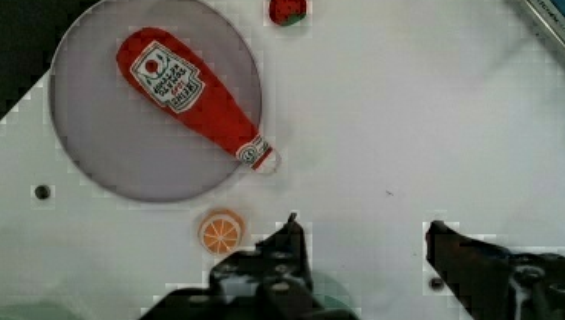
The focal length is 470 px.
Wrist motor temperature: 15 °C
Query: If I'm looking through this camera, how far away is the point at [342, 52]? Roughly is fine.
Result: Roughly 55 cm from the viewpoint.
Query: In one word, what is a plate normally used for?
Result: Serving
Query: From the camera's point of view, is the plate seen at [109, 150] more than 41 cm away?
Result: Yes
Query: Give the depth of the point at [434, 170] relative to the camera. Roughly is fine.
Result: I'd say 56 cm.
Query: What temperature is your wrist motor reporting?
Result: My wrist motor is reporting 15 °C.
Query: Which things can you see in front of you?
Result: I can see a round plate, a red bottle, an orange slice, part of a strawberry and my gripper's dark fingers.
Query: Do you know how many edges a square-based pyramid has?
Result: Eight edges
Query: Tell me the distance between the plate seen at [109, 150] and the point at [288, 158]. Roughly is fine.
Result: It's about 20 cm.
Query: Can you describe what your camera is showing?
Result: A red ketchup bottle lies across a round greyish plate on a white surface, with a small orange slice nearby and dark gripper fingers at the bottom edge.
